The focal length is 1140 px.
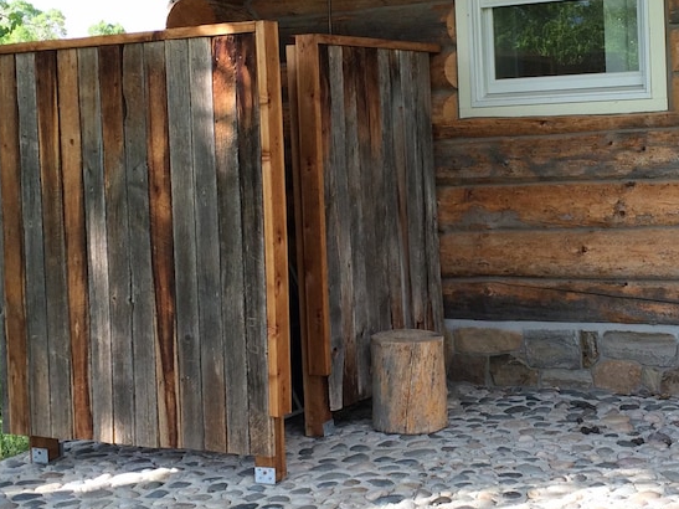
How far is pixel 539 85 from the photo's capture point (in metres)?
6.39

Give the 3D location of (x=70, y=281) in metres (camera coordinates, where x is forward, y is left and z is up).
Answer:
(5.30, 1.20, -0.11)

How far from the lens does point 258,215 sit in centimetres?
479

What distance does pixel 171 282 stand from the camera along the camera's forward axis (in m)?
5.04

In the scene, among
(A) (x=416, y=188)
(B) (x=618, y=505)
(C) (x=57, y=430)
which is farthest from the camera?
(A) (x=416, y=188)

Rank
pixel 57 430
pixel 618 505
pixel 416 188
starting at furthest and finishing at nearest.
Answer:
1. pixel 416 188
2. pixel 57 430
3. pixel 618 505

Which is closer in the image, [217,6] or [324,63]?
[324,63]

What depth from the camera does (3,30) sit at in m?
9.07

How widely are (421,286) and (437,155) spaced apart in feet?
2.73

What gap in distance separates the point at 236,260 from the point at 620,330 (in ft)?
7.78

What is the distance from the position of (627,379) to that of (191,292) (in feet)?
8.33

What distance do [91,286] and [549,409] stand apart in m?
2.39

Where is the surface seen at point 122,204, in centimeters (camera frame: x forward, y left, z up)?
(513, 95, 23)

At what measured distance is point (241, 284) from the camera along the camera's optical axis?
4.85 meters

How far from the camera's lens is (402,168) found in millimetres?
6215

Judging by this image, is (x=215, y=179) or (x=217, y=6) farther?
(x=217, y=6)

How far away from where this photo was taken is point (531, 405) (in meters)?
6.04

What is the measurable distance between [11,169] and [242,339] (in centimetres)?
143

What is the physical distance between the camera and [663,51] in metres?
5.87

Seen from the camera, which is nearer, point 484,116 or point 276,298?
point 276,298

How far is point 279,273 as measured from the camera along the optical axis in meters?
4.83

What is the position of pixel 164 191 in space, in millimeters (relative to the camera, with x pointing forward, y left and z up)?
(5020, 750, 274)

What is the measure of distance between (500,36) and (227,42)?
2239mm
